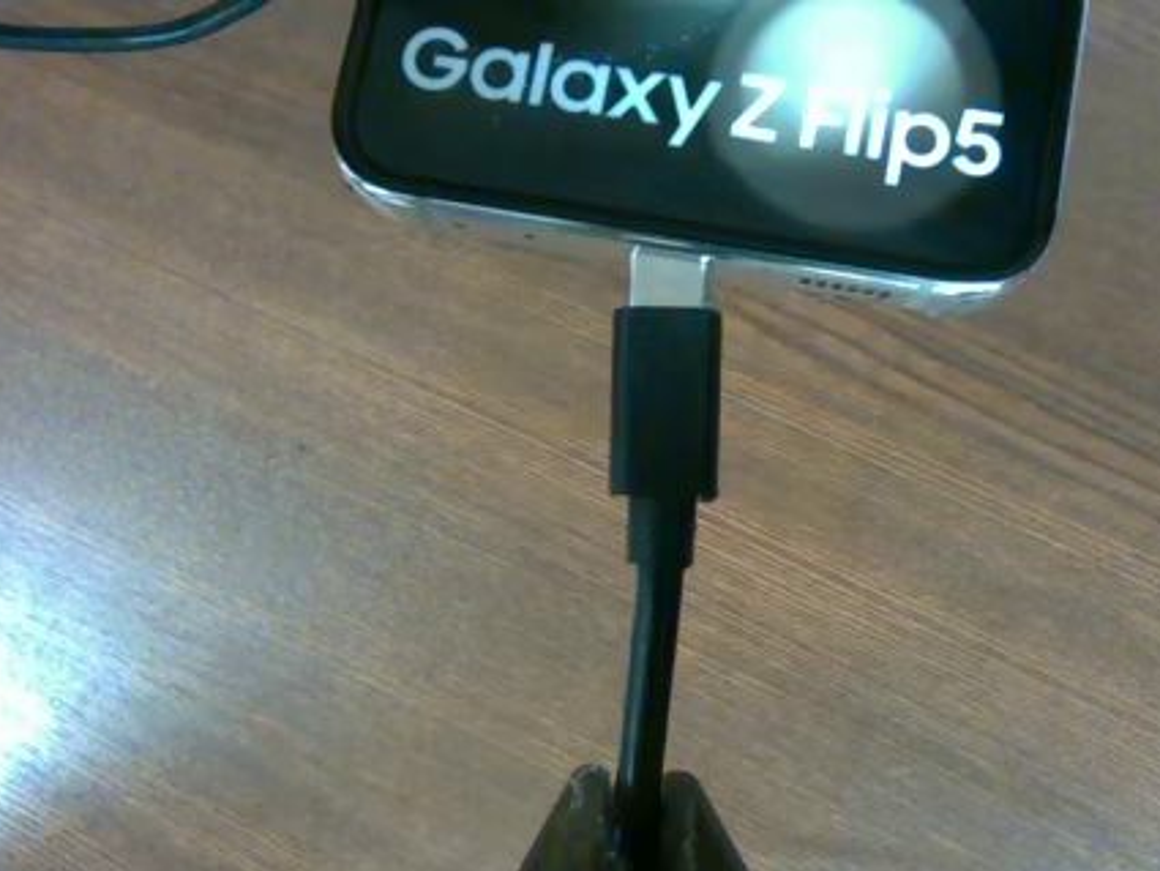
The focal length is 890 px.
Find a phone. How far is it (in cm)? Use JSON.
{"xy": [814, 140], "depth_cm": 8.4}
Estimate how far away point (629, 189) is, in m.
0.085
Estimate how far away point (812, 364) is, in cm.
32.9
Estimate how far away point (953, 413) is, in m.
0.322
